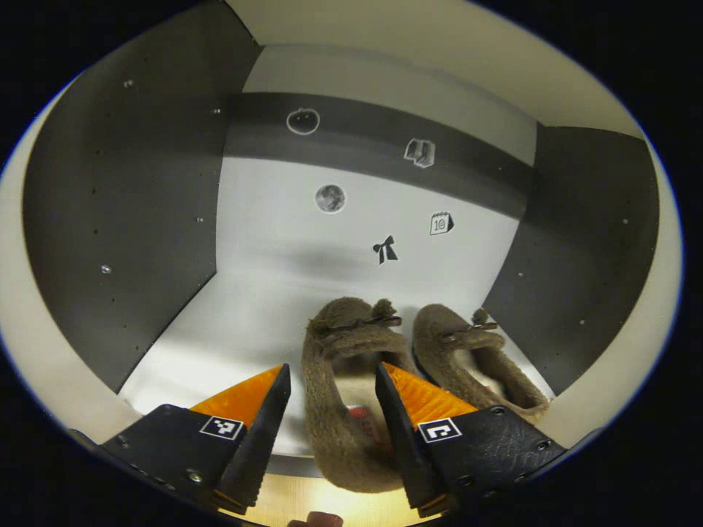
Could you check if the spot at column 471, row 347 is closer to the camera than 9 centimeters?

Nope

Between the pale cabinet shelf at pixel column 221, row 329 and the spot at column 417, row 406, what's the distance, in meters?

0.230

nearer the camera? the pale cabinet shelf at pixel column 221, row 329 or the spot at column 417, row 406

spot at column 417, row 406

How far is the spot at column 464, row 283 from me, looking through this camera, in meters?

0.407

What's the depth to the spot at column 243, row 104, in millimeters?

214

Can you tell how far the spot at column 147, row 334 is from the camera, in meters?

0.158

